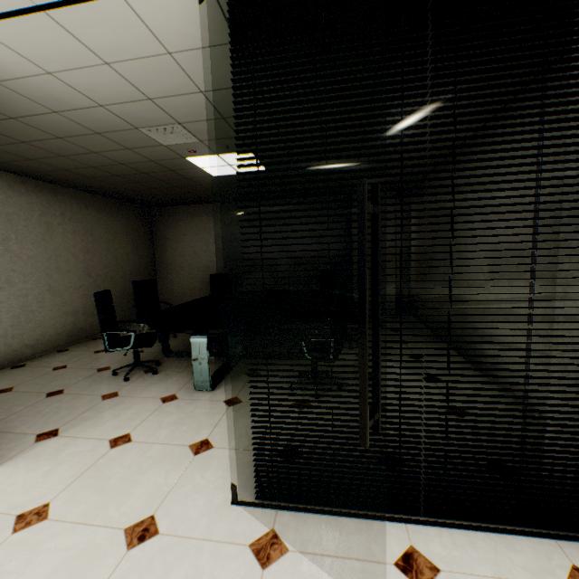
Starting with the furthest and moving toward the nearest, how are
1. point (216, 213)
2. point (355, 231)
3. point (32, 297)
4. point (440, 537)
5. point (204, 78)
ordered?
point (216, 213) > point (355, 231) > point (32, 297) > point (204, 78) > point (440, 537)

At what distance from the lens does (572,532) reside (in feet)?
5.15

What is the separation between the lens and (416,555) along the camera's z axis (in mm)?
1483

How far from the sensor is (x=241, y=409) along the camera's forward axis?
2973mm

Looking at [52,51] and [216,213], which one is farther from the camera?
[216,213]

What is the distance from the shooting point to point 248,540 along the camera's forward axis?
1.59m

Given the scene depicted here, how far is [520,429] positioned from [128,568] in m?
2.17

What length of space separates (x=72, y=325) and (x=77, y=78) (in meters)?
4.76

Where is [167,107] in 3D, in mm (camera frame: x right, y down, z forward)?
(-1167, -1748, 2775)

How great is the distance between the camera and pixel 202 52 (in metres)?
2.06

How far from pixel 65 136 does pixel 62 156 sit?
793mm

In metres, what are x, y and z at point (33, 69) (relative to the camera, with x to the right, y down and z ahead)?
(-1.92, -1.65, 2.16)

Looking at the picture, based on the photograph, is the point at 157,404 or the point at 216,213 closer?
the point at 157,404

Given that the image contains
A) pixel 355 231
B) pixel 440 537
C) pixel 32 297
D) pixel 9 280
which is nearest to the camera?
pixel 440 537

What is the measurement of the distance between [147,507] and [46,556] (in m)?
0.49

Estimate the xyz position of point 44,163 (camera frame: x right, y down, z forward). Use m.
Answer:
(-3.53, -1.82, 4.18)

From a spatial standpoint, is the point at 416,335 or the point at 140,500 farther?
the point at 140,500

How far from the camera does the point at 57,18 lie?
1728 millimetres

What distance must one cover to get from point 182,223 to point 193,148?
172 inches

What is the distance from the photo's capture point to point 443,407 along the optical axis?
159 cm

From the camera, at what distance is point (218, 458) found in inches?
88.9

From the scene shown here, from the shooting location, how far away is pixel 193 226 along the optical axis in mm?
7852

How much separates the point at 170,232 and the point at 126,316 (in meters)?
2.52
